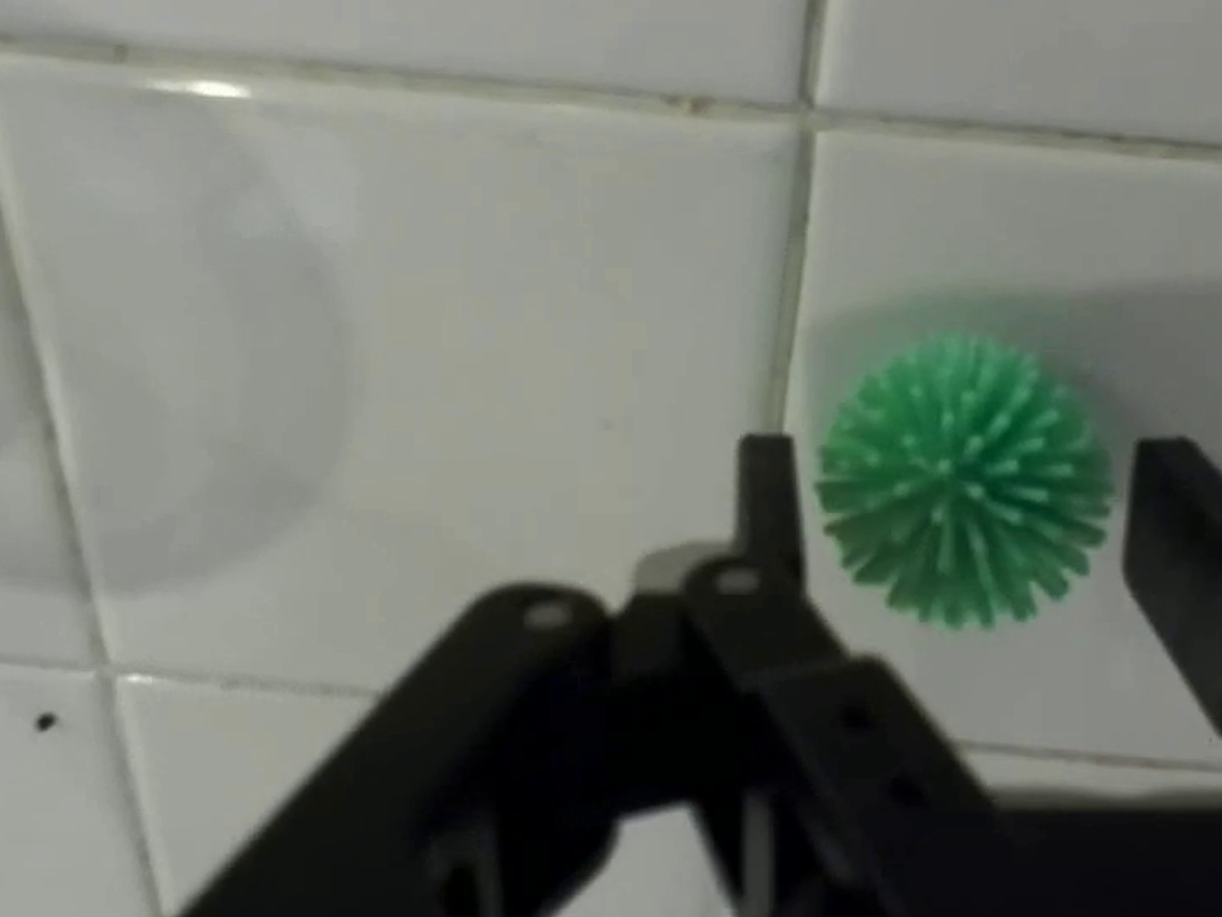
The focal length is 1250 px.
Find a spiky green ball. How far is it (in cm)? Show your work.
Pixel: (963, 484)
Endpoints: (846, 401), (1088, 570)
Apparent size = sqrt((1088 - 846)^2 + (570 - 401)^2) = 295 px
True size: about 4.0 cm
Distance = focal length * true size / apparent size = 1250 * 4.0 / 295 = 16.9 cm
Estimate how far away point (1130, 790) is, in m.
0.23
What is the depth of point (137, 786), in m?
0.24
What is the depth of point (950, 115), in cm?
16.5
